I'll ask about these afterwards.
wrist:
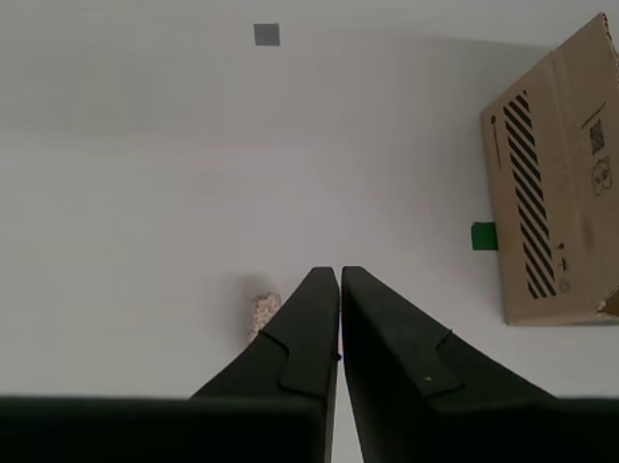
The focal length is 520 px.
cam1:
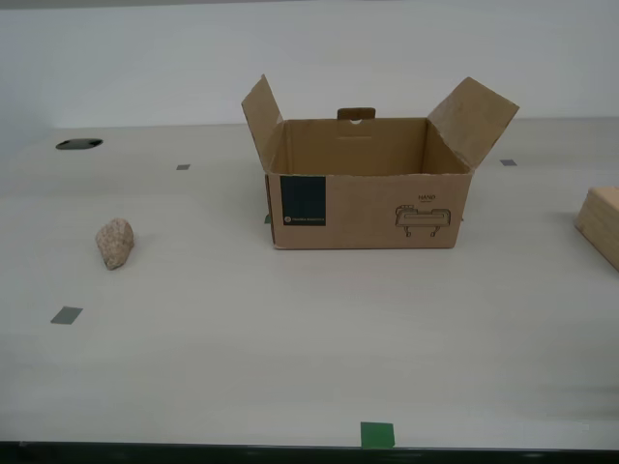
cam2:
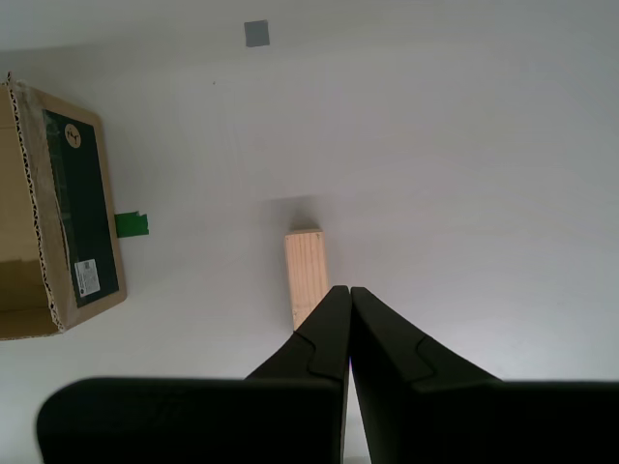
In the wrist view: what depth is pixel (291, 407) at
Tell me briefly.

The depth of pixel (291, 407) is 1.4 inches.

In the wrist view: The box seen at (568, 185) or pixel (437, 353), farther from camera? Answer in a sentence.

Looking at the box seen at (568, 185) and pixel (437, 353), the one further back is the box seen at (568, 185).

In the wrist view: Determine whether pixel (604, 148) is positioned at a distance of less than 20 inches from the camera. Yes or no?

yes

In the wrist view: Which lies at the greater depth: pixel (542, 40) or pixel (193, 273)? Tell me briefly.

For pixel (542, 40) versus pixel (193, 273), the deeper object is pixel (542, 40).

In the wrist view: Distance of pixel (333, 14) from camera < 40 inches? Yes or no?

yes

